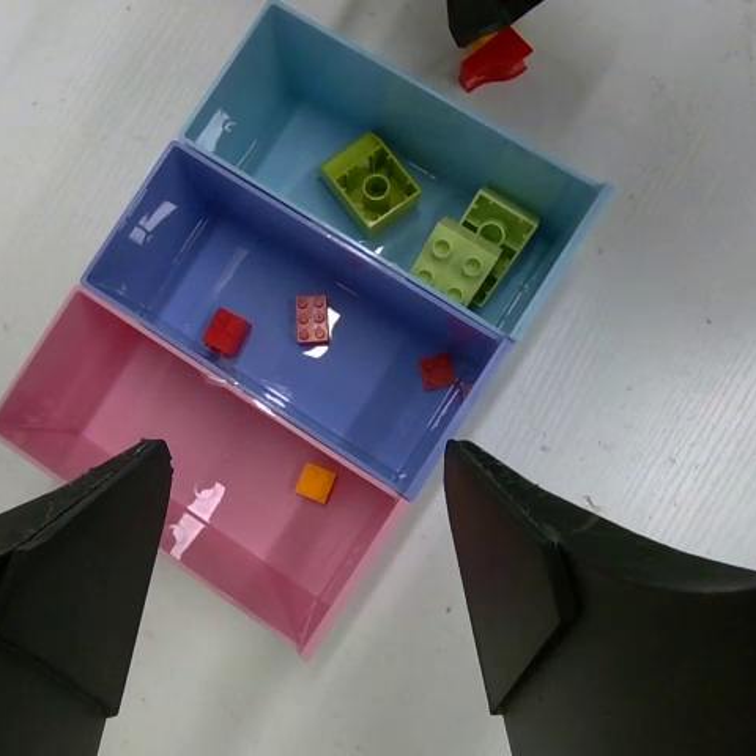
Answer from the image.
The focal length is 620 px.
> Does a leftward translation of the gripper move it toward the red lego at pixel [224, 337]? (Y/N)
Y
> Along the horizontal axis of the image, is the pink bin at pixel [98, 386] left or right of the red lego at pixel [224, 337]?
left
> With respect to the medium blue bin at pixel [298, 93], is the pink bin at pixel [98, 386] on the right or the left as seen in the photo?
left
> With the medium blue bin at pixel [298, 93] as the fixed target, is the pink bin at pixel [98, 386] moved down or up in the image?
up
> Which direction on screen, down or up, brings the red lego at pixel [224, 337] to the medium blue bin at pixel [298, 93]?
up
